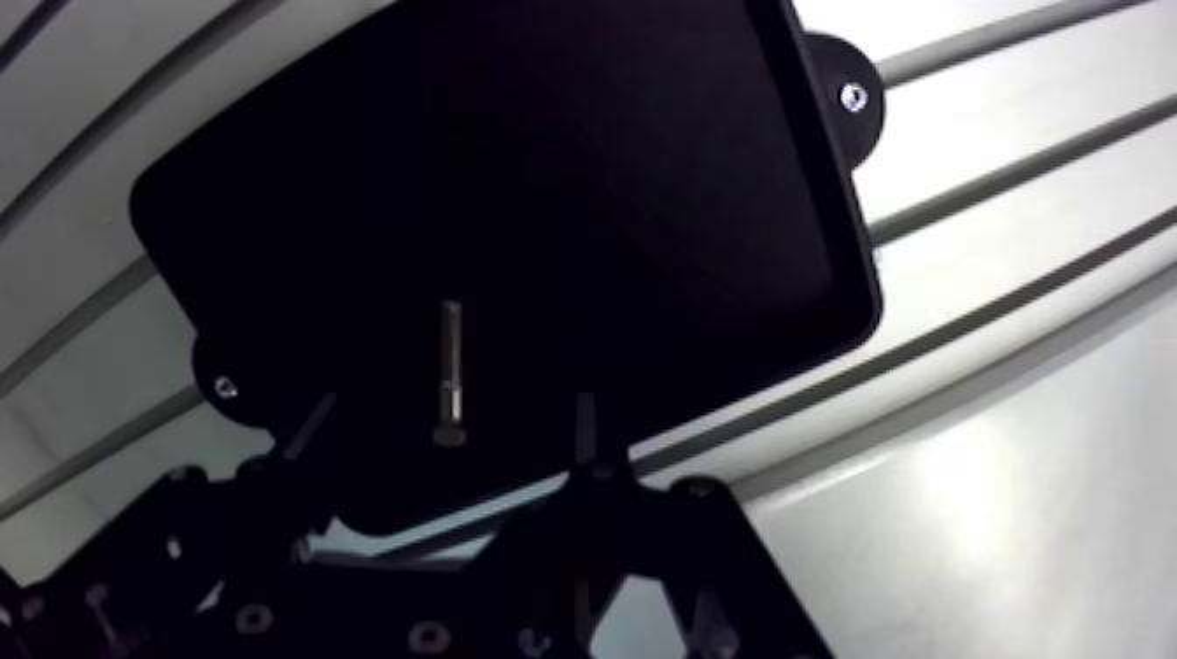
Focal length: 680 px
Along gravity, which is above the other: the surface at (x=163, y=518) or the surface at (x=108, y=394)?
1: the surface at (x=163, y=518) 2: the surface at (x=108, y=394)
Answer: 1
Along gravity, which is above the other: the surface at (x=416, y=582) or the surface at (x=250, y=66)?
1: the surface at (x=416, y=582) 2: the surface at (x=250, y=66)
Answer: 1
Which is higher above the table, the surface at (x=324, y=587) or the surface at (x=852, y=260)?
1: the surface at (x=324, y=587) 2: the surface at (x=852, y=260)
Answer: 1
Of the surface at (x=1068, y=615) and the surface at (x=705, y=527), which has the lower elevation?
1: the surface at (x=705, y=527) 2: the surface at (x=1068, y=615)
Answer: 2
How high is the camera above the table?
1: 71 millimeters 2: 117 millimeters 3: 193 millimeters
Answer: 3
